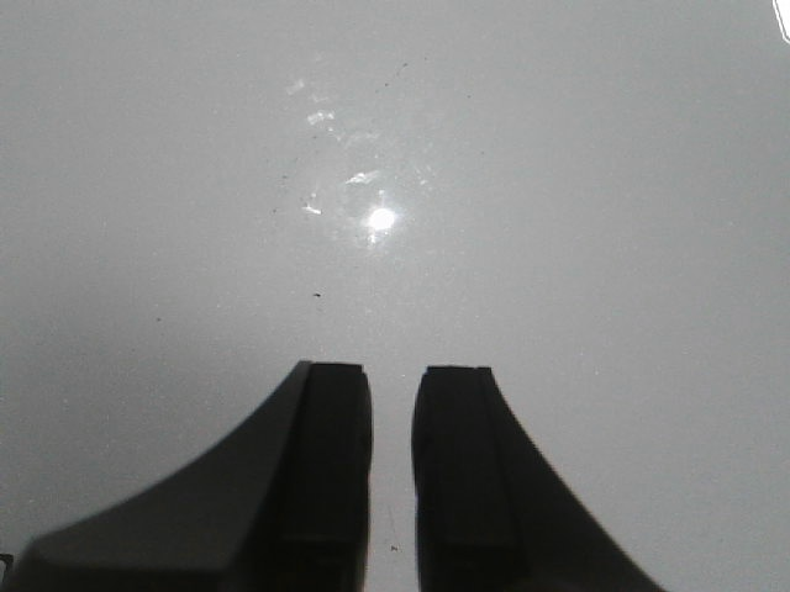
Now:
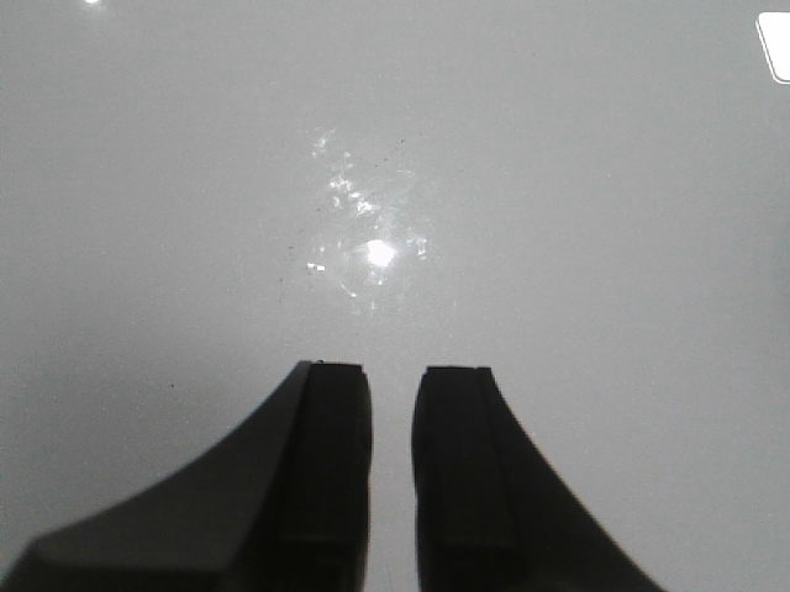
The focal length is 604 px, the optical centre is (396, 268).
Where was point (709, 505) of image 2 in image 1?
[726, 444]
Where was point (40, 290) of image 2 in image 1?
[16, 217]
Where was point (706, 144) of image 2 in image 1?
[731, 72]
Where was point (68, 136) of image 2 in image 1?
[46, 57]
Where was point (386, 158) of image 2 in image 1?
[388, 83]
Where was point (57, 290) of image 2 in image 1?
[34, 217]
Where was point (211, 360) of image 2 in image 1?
[199, 292]
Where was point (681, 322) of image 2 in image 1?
[701, 256]
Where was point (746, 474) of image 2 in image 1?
[766, 413]
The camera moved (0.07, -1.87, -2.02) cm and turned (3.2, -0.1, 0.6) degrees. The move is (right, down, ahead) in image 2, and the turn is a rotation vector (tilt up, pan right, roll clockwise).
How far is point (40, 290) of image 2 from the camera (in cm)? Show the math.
Match in image 1: (16, 217)
Lens distortion: small
With the camera's turn undone = (16, 217) rotated by (-3.2, 0.1, -0.6) degrees = (18, 255)
Shift in y = 255 - 290 = -35 px
Pixels from centre = 255 - 268 = -13 px
Depth = (focal length * move down - pixels from centre * move ahead) / shift = (604 * (-1.87) - (-13) * (-2.02)) / (-35) = (-1129.48 - 26.26) / (-35) = -1155.74 / (-35) = 33.0 cm
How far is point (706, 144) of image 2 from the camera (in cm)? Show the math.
Match in image 1: (731, 72)
Lens distortion: small
With the camera's turn undone = (731, 72) rotated by (-3.2, 0.1, -0.6) degrees = (725, 105)
Shift in y = 105 - 144 = -39 px
Pixels from centre = 105 - 268 = -163 px
Depth = (focal length * move down - pixels from centre * move ahead) / shift = (604 * (-1.87) - (-163) * (-2.02)) / (-39) = (-1129.48 - 329.26) / (-39) = -1458.74 / (-39) = 37.4 cm
